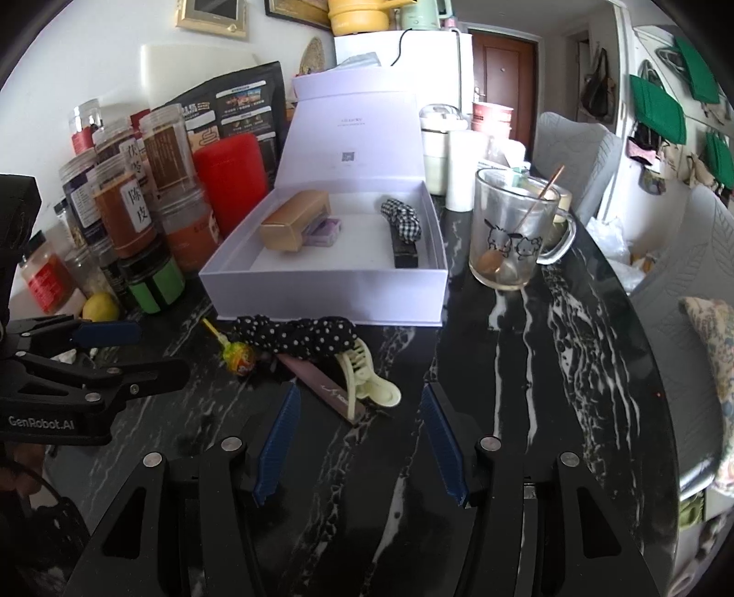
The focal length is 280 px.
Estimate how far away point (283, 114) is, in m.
0.376
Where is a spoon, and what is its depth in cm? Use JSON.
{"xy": [490, 262], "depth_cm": 25.2}
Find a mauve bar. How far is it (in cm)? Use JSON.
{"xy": [326, 388], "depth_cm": 19.0}
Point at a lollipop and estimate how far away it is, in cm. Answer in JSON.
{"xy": [241, 358], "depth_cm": 20.5}
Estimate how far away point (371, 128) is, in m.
0.380
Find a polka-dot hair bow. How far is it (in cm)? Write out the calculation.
Pixel: (298, 338)
Opposite edges: (296, 357), (297, 320)
Span in pixels = sqrt((297 - 296)^2 + (357 - 320)^2) = 37 px
True span: about 2.7 cm
Distance from the camera = focal length * true span / span in pixels = 280 * 2.7 / 37 = 20.4 cm
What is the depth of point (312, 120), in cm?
40.2
